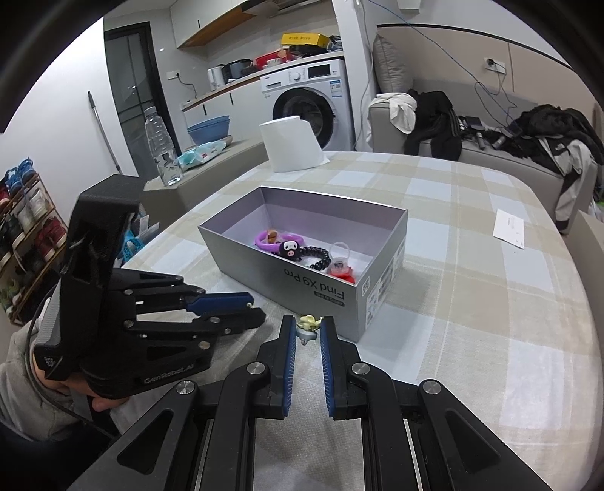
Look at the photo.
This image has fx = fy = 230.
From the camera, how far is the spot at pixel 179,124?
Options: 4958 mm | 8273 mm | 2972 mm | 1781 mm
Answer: 1781 mm
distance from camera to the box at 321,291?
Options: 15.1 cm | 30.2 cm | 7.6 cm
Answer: 15.1 cm
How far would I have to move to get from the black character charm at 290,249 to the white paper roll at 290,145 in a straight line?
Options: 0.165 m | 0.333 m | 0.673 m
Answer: 0.333 m
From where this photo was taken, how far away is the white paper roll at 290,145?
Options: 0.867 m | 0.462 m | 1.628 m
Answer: 0.462 m
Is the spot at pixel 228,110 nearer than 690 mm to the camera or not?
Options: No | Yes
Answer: No
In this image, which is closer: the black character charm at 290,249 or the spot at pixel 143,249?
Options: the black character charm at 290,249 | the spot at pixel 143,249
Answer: the black character charm at 290,249
